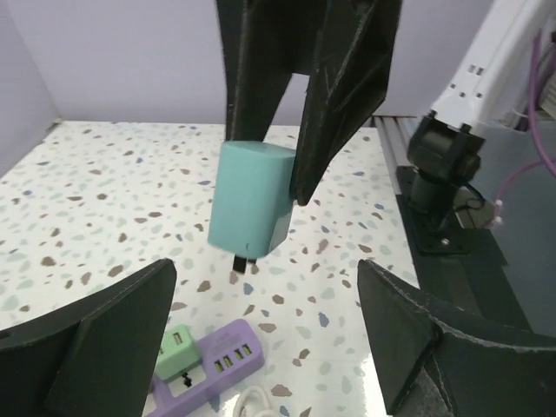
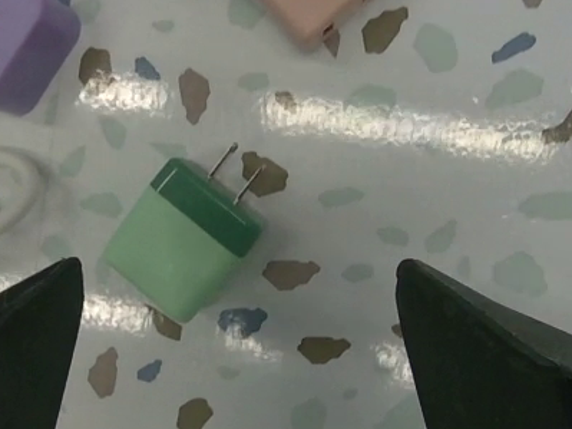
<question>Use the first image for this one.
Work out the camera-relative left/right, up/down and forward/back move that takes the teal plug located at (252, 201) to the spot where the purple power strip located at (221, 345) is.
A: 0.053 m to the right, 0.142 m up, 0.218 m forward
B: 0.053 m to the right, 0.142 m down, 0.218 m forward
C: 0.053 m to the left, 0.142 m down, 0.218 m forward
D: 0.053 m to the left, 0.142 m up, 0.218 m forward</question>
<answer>C: 0.053 m to the left, 0.142 m down, 0.218 m forward</answer>
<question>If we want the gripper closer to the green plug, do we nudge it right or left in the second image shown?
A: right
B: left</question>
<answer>B: left</answer>
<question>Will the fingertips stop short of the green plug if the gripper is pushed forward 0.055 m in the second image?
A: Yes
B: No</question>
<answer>B: No</answer>
